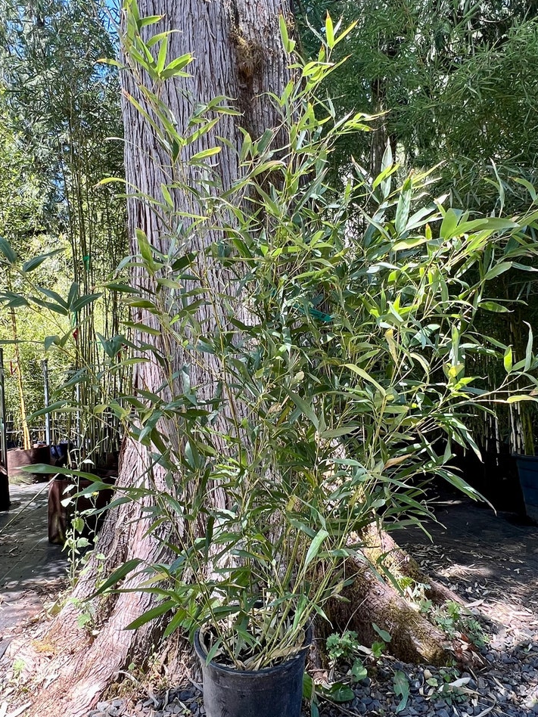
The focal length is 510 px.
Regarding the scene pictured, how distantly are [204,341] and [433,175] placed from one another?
1.99 m

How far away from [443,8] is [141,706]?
3.45 m

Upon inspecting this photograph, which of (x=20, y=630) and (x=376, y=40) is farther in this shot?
(x=376, y=40)

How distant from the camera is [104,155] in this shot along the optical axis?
2.94 m

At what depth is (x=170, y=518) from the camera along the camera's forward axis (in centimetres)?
100

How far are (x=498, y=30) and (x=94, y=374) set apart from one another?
12.9 ft

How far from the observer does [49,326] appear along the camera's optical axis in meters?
5.18

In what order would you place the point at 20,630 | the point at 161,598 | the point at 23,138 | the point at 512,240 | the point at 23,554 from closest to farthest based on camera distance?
the point at 512,240
the point at 161,598
the point at 20,630
the point at 23,554
the point at 23,138

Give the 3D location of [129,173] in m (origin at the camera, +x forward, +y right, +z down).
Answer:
(1.52, -0.41, -0.54)

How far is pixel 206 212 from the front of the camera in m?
1.03

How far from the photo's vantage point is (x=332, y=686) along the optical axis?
129cm

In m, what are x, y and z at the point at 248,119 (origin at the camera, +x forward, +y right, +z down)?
(1.56, -0.06, -0.72)

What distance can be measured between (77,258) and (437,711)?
9.09 feet

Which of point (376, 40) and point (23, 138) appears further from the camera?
point (23, 138)

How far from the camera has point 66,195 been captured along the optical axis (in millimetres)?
3069

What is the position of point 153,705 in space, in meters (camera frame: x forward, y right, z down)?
(1.31, -0.30, 0.90)

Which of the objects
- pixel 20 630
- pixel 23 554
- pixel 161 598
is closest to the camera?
pixel 161 598

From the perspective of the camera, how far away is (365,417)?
3.92 feet

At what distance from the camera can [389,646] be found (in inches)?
58.4

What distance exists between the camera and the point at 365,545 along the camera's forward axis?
3.47 ft

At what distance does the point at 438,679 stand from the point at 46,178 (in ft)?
11.6

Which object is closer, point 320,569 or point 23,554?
point 320,569

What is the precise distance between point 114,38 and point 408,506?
291 cm
